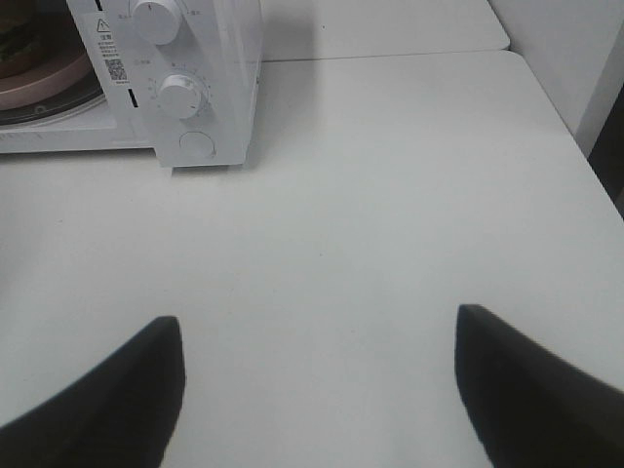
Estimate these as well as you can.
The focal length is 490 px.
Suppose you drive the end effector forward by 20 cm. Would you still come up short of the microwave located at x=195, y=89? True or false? true
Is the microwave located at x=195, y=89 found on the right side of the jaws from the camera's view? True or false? false
